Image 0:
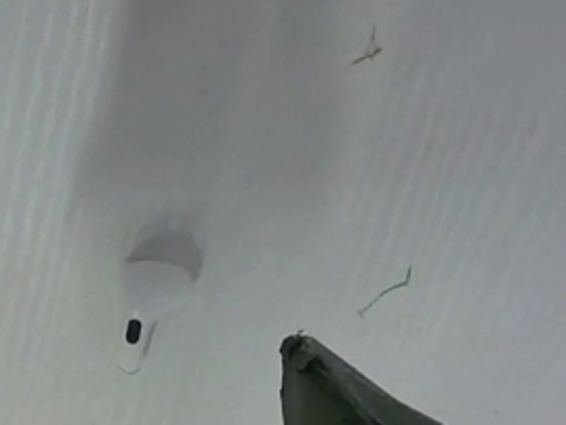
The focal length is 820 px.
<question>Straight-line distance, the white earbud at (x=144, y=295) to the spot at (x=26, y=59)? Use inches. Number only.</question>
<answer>2.4</answer>
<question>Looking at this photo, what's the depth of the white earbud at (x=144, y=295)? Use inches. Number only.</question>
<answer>7.6</answer>
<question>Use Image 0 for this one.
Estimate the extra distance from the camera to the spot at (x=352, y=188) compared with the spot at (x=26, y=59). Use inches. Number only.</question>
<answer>1.0</answer>
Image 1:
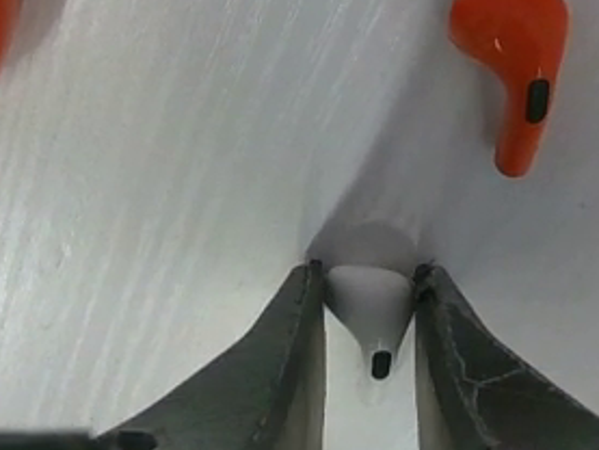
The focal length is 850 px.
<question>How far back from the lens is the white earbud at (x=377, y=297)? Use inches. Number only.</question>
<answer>5.8</answer>
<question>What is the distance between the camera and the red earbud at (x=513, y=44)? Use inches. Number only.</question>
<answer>4.3</answer>
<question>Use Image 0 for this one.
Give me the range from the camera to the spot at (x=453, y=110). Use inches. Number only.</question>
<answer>7.3</answer>
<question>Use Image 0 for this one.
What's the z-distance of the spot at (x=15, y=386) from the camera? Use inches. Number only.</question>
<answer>7.9</answer>
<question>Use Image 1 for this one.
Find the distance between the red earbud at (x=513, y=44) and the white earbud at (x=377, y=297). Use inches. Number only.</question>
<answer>2.1</answer>
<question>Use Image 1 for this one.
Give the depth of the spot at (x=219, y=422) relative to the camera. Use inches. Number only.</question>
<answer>3.3</answer>
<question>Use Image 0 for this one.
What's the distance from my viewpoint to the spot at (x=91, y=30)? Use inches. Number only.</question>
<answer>6.5</answer>
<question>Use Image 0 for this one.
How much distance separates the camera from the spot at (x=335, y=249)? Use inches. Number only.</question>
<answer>7.7</answer>
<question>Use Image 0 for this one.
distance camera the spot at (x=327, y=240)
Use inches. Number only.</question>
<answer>7.7</answer>
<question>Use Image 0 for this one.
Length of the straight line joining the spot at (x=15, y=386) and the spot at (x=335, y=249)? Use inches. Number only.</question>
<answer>3.4</answer>
